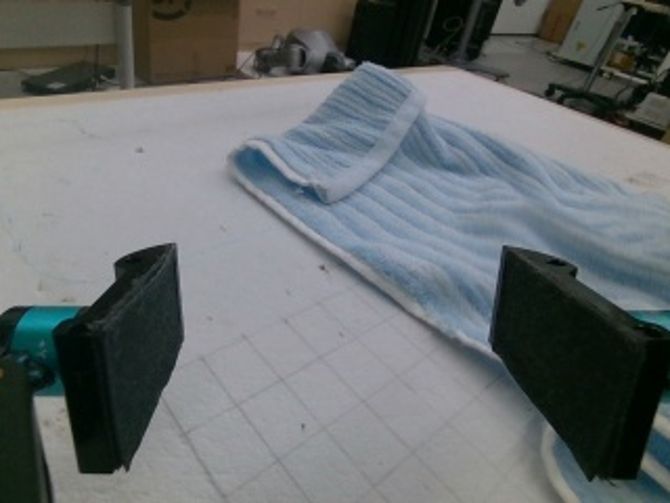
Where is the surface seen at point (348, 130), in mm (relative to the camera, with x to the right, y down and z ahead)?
(9, -85, 322)

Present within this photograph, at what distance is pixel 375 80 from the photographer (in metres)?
0.335

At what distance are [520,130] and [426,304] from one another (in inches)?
13.21

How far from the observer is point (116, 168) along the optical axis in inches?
10.41

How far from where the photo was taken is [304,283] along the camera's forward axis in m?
0.214

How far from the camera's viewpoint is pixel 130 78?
1790 millimetres

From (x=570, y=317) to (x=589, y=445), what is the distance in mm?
21

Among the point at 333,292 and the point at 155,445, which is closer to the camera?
the point at 155,445

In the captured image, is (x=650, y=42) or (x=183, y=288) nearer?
(x=183, y=288)

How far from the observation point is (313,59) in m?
2.271

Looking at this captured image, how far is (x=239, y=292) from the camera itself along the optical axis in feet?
0.656

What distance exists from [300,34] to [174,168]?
7.361 feet

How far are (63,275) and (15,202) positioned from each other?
69mm

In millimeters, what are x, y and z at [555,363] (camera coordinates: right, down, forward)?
(41, 21, 89)

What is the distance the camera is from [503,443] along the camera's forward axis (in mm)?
167

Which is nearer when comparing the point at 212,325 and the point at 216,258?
the point at 212,325

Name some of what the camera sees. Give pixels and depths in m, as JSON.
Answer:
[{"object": "towel", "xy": [478, 210], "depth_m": 0.293}]

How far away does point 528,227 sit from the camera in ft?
0.899
